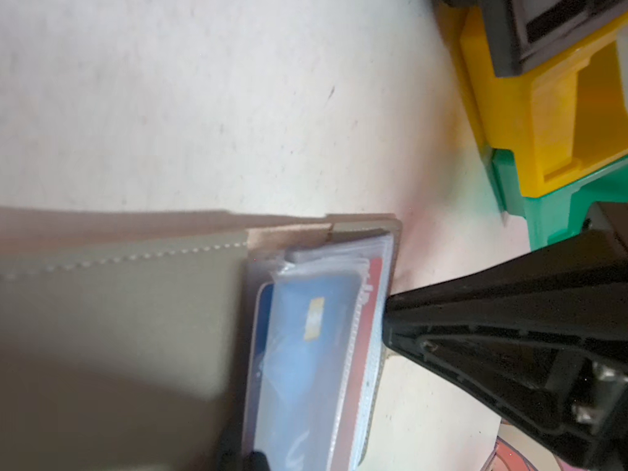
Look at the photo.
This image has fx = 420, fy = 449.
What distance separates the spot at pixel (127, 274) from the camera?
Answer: Roughly 7.1 cm.
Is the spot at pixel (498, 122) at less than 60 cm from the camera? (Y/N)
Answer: Y.
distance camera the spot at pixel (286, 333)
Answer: Roughly 11.2 cm.
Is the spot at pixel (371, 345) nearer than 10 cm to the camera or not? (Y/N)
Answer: N.
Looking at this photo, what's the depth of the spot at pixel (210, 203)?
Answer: Roughly 8.4 cm.
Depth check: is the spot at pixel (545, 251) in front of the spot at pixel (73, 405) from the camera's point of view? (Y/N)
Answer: N.
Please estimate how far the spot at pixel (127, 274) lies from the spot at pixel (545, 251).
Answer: Roughly 15.9 cm.
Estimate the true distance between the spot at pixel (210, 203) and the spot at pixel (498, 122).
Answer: Roughly 20.3 cm.
